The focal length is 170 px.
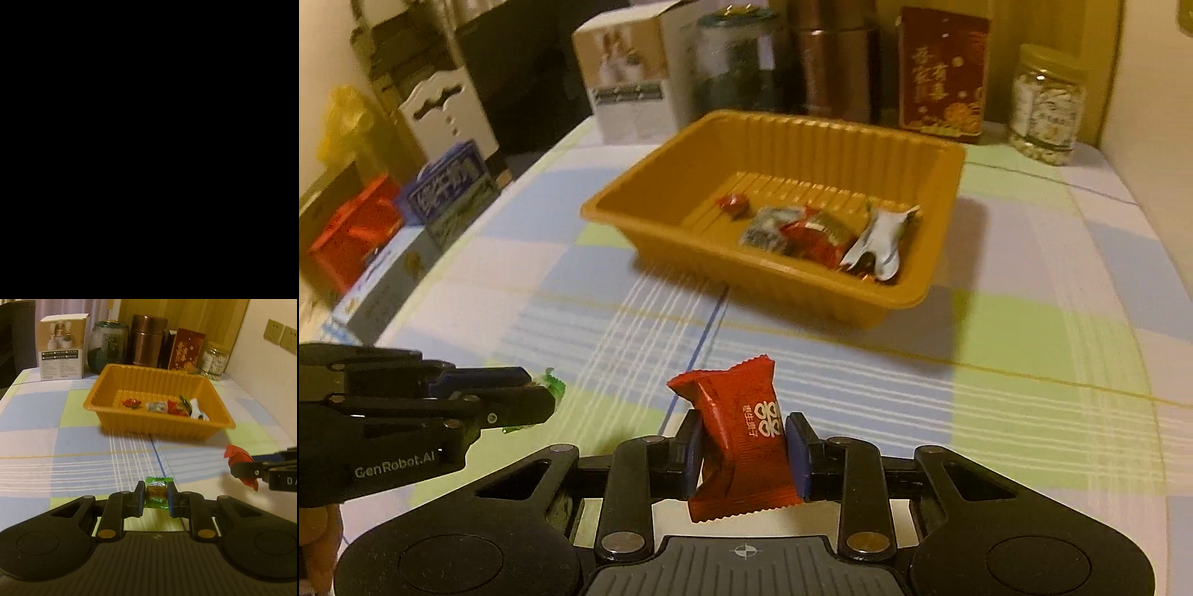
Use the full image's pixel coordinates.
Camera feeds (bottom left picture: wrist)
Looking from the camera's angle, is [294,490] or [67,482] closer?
[294,490]

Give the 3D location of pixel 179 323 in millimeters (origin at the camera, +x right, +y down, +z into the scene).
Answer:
(106, -451, 494)

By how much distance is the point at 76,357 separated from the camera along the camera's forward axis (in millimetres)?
395

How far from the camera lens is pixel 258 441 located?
377 mm

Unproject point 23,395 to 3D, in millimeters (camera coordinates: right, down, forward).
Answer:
(-343, -138, 356)

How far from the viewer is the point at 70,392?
39.0 cm

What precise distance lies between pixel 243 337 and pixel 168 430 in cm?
61.7

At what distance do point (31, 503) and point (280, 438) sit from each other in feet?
2.03

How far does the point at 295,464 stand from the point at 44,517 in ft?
0.62

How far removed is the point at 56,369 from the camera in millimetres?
402

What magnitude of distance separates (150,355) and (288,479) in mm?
503

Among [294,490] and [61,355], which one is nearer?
[294,490]

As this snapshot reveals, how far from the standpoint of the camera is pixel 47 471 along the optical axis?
235 mm

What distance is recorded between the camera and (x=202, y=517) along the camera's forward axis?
7.3 centimetres

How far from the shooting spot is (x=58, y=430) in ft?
0.97

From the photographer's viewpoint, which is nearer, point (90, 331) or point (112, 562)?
point (112, 562)

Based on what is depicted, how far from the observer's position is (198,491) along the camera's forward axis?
258 millimetres
